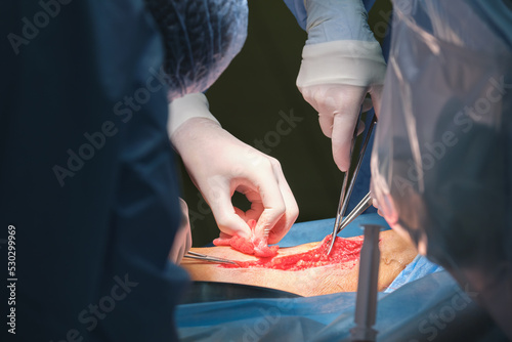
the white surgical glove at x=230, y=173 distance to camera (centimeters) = 69.2
